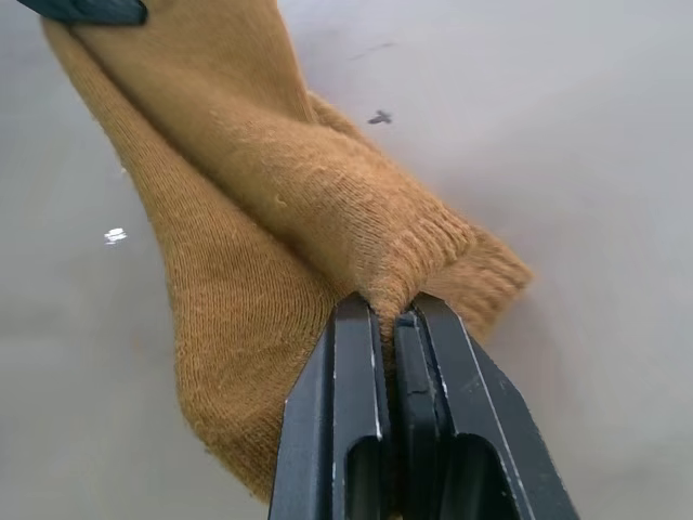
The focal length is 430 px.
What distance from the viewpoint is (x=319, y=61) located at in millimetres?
185

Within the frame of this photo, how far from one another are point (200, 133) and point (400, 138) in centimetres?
7.6

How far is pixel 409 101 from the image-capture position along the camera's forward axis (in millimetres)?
172

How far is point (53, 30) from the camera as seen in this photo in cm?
15.0

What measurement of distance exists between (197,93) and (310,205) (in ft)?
0.209

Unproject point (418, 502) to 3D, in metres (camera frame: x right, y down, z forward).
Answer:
(0.011, 0.035, 0.060)

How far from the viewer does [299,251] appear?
11.2cm

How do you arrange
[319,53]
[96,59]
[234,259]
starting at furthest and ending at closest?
[319,53]
[96,59]
[234,259]

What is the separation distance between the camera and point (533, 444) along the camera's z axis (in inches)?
2.21

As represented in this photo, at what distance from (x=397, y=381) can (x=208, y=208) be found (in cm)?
7.8

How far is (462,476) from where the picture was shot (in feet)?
0.189

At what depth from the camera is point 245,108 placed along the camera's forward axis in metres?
0.131

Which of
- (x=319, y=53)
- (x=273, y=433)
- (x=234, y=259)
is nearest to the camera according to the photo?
(x=273, y=433)

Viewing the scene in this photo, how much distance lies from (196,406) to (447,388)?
0.171 feet

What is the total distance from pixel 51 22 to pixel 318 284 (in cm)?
14.2

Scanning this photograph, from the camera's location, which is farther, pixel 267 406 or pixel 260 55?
pixel 260 55

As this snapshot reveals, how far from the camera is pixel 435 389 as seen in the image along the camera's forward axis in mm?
64

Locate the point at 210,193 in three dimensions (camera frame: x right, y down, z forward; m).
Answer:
(-0.038, -0.019, 0.124)

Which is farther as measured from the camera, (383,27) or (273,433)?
(383,27)

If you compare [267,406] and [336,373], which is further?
[267,406]

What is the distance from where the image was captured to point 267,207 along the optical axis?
11.4 centimetres

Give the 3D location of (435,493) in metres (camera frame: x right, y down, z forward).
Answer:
(0.014, 0.034, 0.060)

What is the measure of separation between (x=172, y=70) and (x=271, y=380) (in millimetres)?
110
